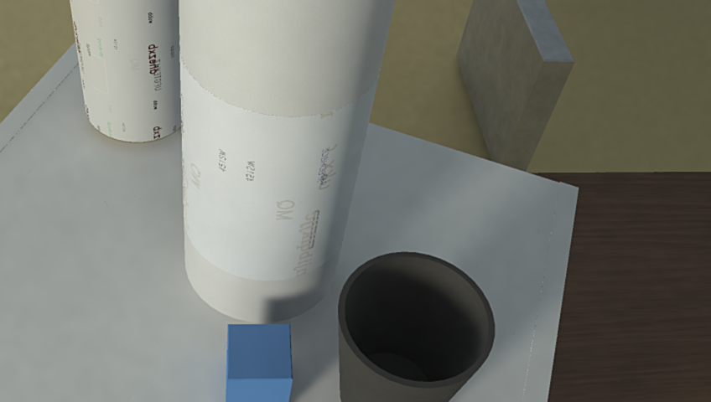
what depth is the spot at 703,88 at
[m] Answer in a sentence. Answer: Its depth is about 2.726 meters.
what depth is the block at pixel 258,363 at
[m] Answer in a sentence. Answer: Its depth is about 0.387 meters.
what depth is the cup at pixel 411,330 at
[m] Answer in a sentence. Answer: Its depth is about 0.419 meters.
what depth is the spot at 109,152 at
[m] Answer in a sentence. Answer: Its depth is about 0.503 meters.
